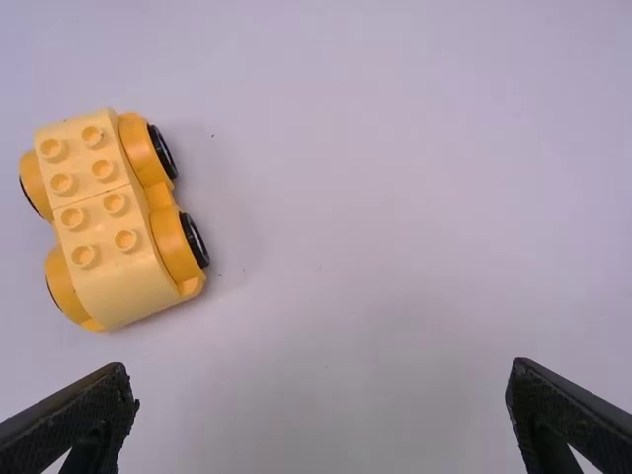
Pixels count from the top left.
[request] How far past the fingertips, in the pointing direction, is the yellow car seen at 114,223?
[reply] approx. 0.066 meters
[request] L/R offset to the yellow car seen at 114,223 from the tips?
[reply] 0.079 meters left
